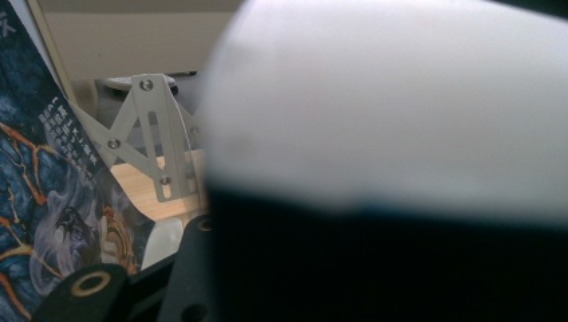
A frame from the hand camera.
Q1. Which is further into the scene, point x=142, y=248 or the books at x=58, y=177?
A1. point x=142, y=248

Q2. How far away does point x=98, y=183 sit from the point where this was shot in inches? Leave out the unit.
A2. 8.8

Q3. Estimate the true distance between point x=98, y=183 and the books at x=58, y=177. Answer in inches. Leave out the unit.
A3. 1.9

